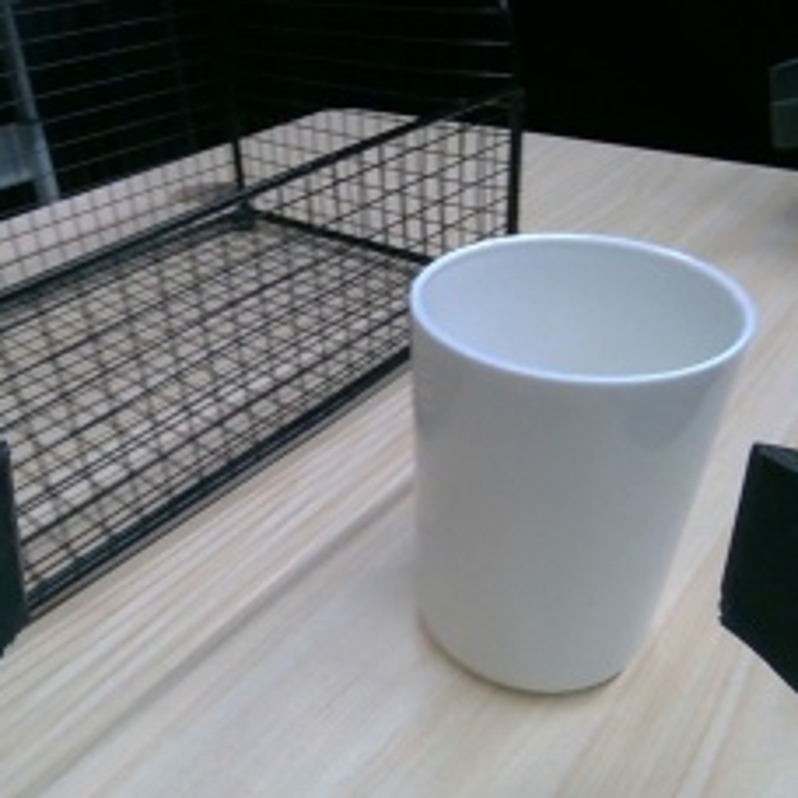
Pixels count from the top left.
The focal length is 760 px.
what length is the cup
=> 11.6 cm
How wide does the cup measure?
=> 6.1 cm
